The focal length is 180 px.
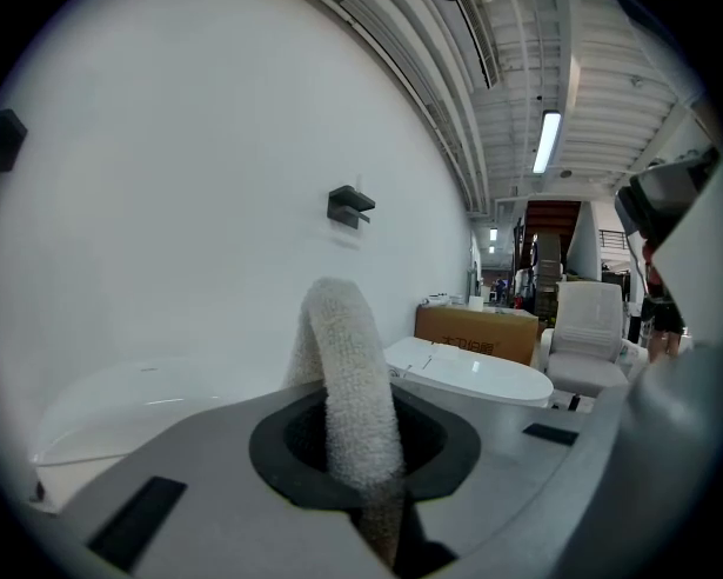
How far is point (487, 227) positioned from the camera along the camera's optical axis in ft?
14.92

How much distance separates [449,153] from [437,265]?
1.63m

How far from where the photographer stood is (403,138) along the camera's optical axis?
1.14 meters

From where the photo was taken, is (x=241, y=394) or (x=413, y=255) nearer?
(x=241, y=394)

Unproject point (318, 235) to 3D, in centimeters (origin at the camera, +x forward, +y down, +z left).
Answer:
(62.8, -19.9, 16.0)

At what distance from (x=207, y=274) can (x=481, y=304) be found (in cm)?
156.4

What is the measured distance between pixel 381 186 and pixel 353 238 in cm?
41.5

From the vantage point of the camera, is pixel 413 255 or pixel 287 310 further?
pixel 413 255

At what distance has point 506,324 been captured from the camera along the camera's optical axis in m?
0.97

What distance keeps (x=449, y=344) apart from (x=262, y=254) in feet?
4.32

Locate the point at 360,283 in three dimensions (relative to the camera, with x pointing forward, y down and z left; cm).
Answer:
(82.8, -3.1, 0.5)

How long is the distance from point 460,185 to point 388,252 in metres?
3.27

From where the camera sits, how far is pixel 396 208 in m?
1.07

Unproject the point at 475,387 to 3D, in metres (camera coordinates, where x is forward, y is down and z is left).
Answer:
(0.491, 0.329, -0.384)

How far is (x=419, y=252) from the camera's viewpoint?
4.509 feet

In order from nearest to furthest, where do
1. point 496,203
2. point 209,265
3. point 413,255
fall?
point 209,265, point 413,255, point 496,203

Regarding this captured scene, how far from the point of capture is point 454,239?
247.9 cm

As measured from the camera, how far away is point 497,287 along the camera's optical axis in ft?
15.02

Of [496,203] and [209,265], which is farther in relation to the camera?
[496,203]

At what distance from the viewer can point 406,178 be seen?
117.0 cm

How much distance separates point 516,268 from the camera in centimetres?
382.1

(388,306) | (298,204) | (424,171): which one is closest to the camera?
(298,204)

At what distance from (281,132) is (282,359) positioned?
0.79 m
